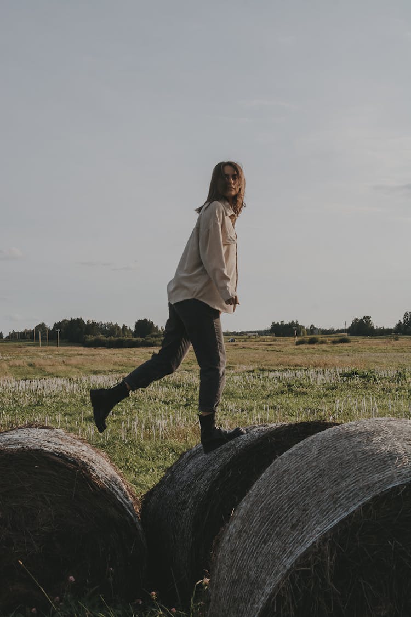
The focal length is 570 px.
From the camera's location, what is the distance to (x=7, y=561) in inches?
155

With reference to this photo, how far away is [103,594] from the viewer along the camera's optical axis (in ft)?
13.0

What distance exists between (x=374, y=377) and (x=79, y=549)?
1712 cm

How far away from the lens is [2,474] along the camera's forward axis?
3996 millimetres

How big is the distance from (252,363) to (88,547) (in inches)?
1179

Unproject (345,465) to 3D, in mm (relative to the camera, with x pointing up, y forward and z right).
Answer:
(-798, 2922, 713)

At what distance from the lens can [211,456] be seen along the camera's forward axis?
14.4 ft

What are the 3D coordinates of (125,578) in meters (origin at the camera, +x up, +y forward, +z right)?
(-1.90, 4.05, -0.56)

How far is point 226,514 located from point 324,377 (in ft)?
57.6

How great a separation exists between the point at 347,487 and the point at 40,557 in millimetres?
2351

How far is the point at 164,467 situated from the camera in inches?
290

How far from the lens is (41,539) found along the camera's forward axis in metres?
4.01

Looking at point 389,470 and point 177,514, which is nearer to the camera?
point 389,470

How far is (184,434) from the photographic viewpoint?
9648 millimetres

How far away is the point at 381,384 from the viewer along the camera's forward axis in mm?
17828

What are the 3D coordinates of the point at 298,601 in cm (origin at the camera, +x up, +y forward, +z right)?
(-138, 271, 44)

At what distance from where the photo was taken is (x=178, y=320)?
486 centimetres

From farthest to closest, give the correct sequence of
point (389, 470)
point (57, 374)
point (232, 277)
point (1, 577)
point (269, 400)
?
1. point (57, 374)
2. point (269, 400)
3. point (232, 277)
4. point (1, 577)
5. point (389, 470)

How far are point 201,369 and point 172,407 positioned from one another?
9.50 metres

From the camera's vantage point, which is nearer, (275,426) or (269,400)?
(275,426)

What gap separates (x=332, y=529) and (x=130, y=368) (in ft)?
93.0

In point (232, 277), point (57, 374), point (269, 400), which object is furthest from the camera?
point (57, 374)
